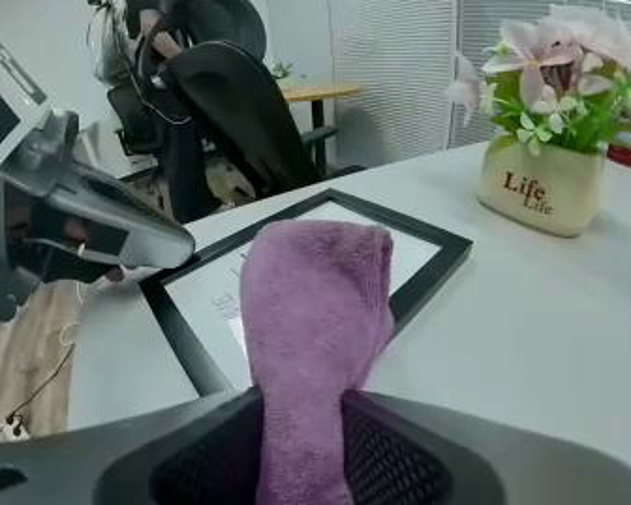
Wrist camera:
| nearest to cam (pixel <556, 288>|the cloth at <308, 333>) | cloth at <308, 333> |
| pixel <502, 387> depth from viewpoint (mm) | 123 |
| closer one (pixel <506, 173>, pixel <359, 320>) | pixel <359, 320> |
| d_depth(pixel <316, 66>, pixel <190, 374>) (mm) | 2053 |
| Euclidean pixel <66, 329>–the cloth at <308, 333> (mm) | 1705 |
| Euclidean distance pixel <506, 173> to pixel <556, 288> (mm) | 121 |
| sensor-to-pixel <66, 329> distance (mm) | 1157 |
